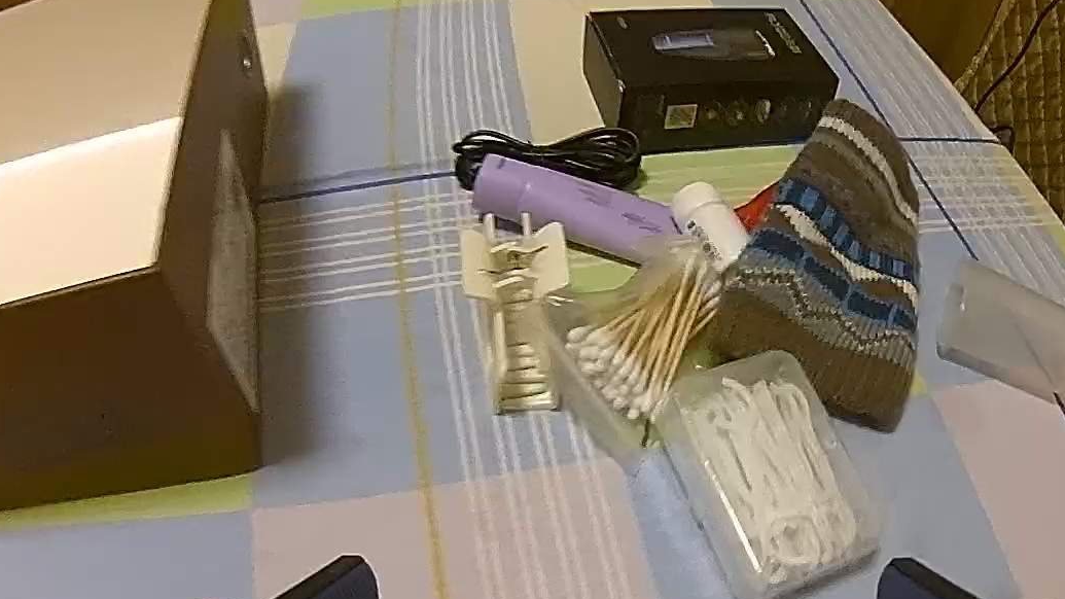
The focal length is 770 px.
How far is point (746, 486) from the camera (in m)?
0.270
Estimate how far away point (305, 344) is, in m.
0.311
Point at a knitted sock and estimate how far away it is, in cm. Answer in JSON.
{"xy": [821, 283], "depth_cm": 32.1}
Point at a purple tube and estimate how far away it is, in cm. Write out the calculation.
Location: (604, 218)
Endpoints: (475, 180), (664, 236)
Apparent size = sqrt((664 - 475)^2 + (236 - 180)^2) = 197 px
Actual size ≈ 9.1 cm
Depth = focal length * actual size / apparent size = 770 * 9.1 / 197 = 35.6 cm
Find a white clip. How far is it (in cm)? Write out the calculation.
Location: (506, 270)
Endpoints: (512, 235), (524, 409)
Apparent size = sqrt((524 - 512)^2 + (409 - 235)^2) = 174 px
Actual size ≈ 6.9 cm
Depth = focal length * actual size / apparent size = 770 * 6.9 / 174 = 30.5 cm
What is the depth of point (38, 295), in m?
0.169
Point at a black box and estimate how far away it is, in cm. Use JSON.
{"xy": [696, 79], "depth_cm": 37.5}
